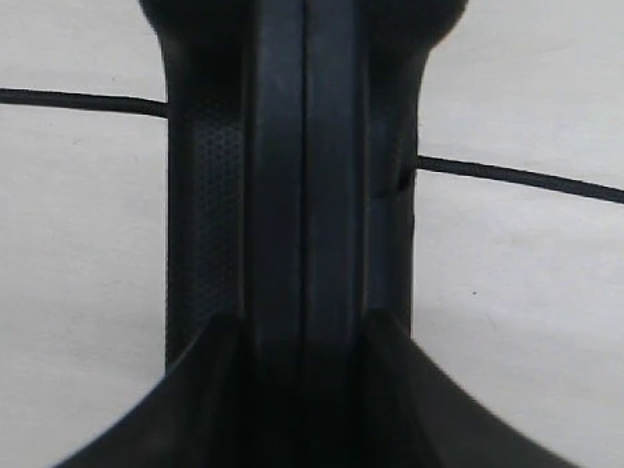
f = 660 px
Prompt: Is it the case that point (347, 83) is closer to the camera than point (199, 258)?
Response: Yes.

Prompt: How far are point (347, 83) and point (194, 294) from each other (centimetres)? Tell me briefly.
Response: Point (347, 83) and point (194, 294) are 5.7 cm apart.

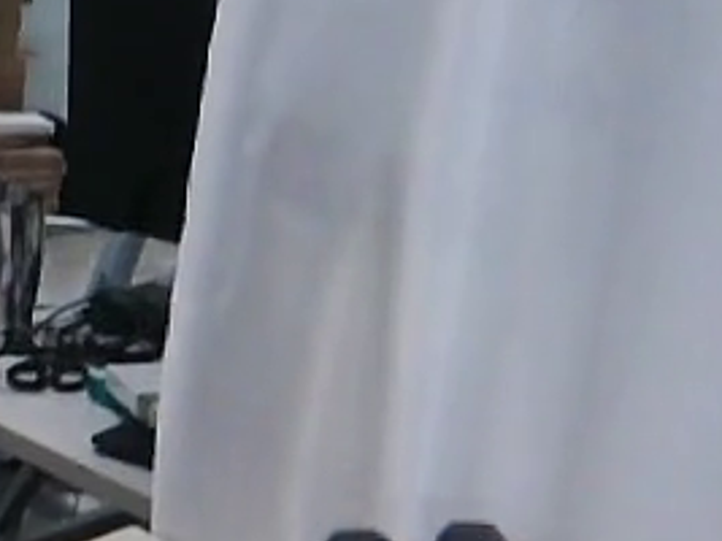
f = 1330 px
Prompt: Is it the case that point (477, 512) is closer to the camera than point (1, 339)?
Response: Yes.

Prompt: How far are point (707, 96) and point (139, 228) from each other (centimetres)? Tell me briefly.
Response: Point (707, 96) and point (139, 228) are 78.1 cm apart.

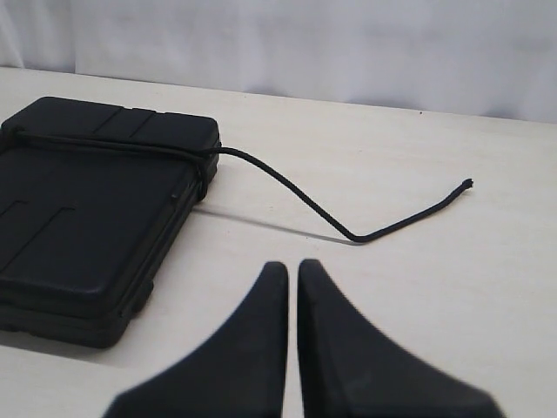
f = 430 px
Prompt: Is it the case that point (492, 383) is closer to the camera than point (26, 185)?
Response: Yes.

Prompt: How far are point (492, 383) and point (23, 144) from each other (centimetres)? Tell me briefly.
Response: Point (492, 383) and point (23, 144) are 44.7 cm apart.

